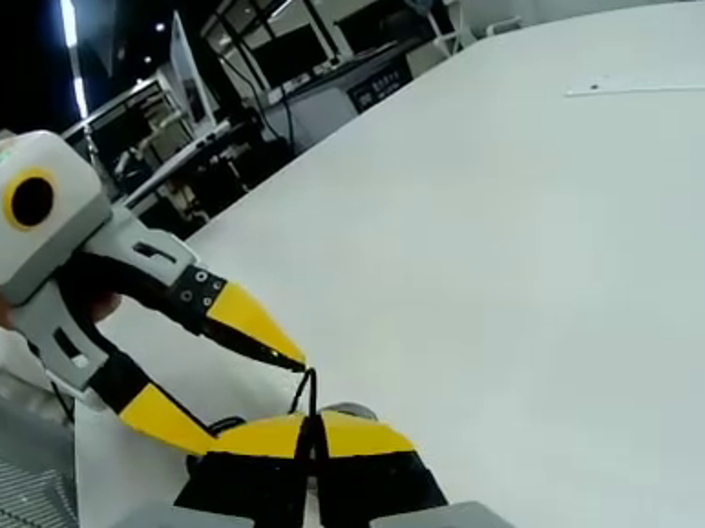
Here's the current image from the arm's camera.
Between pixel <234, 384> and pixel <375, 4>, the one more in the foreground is pixel <234, 384>.
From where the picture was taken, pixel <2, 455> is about 0.175m away.
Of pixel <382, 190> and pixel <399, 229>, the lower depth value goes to pixel <399, 229>.
